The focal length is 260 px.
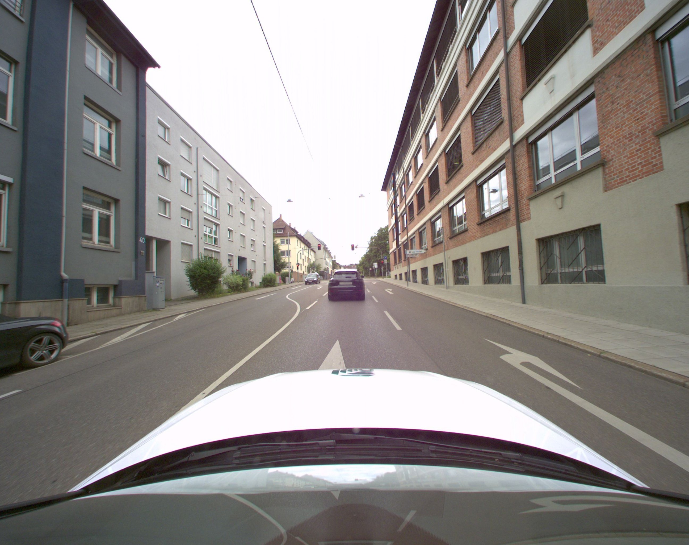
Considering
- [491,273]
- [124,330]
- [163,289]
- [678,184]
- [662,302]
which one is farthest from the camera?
[163,289]

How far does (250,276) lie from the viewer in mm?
27187

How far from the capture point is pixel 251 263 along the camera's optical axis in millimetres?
33273

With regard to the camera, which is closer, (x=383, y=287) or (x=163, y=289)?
(x=163, y=289)

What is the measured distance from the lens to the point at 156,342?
21.5 ft

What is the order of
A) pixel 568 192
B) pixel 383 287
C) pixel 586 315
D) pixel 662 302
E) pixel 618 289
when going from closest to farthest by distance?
pixel 662 302, pixel 618 289, pixel 586 315, pixel 568 192, pixel 383 287

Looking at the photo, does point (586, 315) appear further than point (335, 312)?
No

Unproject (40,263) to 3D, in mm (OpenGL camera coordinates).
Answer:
(-10260, 258, -8564)

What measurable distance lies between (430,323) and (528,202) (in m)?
6.17

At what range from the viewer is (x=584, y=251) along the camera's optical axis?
24.5 feet

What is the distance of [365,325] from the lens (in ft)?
23.5

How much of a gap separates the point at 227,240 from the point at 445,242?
21.4 m

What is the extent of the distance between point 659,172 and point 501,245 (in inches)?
228

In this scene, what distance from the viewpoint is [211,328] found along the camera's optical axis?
7.86 metres

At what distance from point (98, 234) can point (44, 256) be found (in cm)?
258

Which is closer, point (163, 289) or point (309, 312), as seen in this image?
point (309, 312)

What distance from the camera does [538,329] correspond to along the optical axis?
6.11 meters

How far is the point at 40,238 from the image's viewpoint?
854 cm

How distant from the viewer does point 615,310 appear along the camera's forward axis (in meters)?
6.39

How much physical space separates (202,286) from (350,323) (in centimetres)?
1516

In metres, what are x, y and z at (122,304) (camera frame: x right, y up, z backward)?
(-10.10, -1.46, -11.50)

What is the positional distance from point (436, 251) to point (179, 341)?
57.8ft

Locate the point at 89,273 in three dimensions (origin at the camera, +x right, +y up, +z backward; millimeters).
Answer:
(-10381, -115, -10302)
